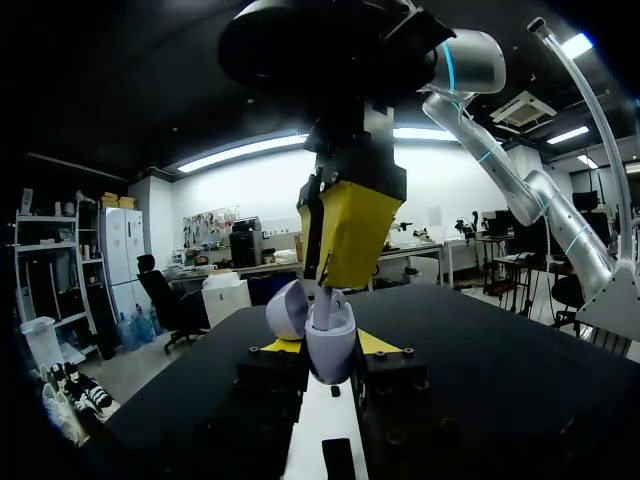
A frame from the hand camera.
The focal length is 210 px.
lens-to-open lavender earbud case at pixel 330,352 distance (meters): 0.08
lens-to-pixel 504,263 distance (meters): 0.79
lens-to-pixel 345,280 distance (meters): 0.08
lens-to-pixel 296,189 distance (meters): 3.08
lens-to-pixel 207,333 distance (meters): 0.45
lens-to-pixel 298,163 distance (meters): 3.09
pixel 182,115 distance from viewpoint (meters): 2.13
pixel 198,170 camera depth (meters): 3.04
